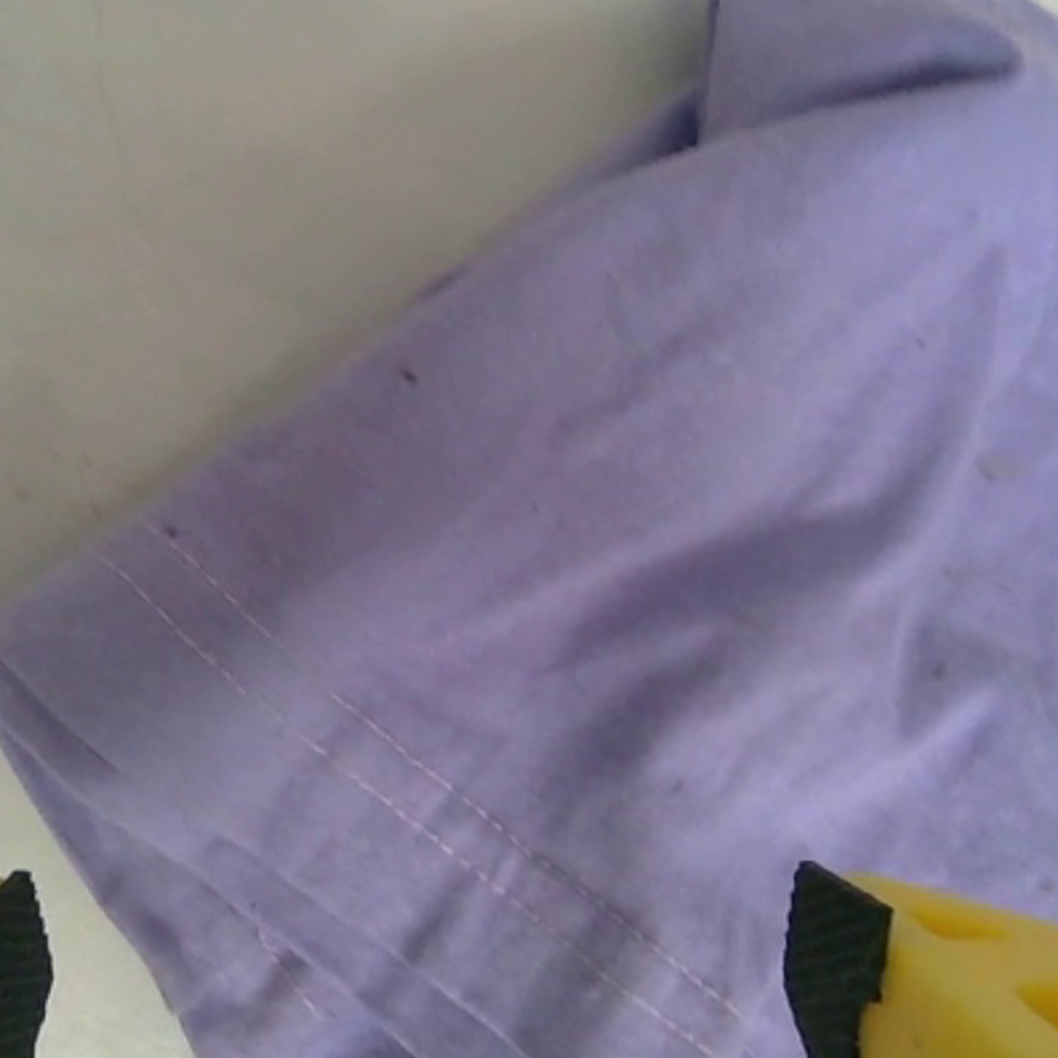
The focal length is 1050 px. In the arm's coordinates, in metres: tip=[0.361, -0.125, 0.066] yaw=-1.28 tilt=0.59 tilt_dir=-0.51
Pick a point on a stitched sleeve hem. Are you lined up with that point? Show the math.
Stitched sleeve hem: pixel (446, 835)
Going straight down, the gripper lands at: (260, 797)
Gap right in the image ≈ 0.029 m
Gap up in the image ≈ -0.011 m
Image right, in the arm's axes = (cos(yaw), sin(yaw)) = (cos(-1.28), sin(-1.28)) = (0.287, -0.958)
Image up, in the arm's axes = (-sin(yaw), cos(yaw)) = (0.958, 0.287)
Move = gap right × image right + gap up × image up = 0.029 × (0.287, -0.958) + (-0.011) × (0.958, 0.287) = (-0.002, -0.031) m
Goal = tip + move = (0.361, -0.125) + (-0.002, -0.031) = (0.359, -0.156) m
Distance to move = √((-0.002)² + (-0.031)²) = 0.031 m
Lined up (within 0.02 m)? 0.031 ≥ 0.02, so no
